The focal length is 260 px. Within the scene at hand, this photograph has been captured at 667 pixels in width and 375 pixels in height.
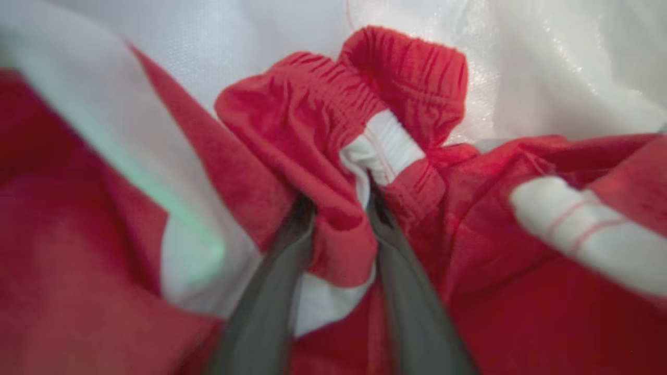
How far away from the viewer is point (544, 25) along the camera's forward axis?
3.72 inches

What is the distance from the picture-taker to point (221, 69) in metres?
0.100

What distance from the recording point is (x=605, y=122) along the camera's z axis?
3.75 inches

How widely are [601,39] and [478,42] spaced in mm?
46

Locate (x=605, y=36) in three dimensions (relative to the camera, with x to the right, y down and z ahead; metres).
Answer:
(0.105, -0.055, 0.091)

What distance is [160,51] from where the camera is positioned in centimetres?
9.0

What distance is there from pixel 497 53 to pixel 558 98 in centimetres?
3.0

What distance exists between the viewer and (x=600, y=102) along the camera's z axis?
94 mm

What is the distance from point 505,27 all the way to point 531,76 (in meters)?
0.022

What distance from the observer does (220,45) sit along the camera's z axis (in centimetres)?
9.9

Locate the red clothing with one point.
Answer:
(312, 119)

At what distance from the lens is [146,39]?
0.087 meters

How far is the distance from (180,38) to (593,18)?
0.158 meters

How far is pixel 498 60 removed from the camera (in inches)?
3.97

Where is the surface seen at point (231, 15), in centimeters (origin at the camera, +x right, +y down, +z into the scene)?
(-4.1, -6.5, 10.0)
